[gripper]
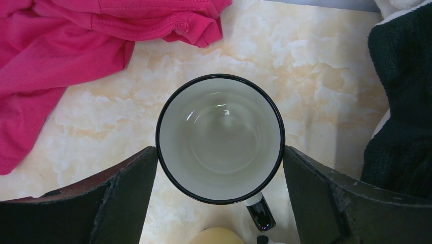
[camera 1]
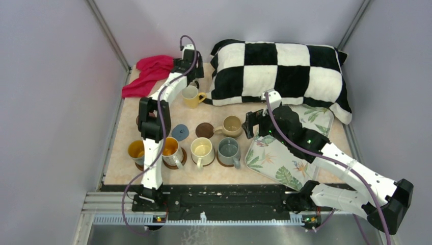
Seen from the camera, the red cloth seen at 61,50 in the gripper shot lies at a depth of 0.247 m.
